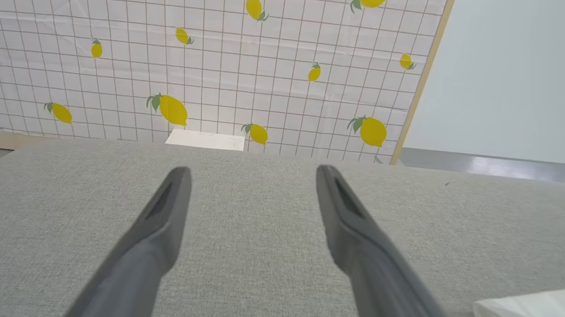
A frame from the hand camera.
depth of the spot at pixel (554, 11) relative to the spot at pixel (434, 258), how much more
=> 69 cm
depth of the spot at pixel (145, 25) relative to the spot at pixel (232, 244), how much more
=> 48 cm
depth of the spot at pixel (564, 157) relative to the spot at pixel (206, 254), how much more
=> 99 cm
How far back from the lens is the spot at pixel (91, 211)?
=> 28 cm
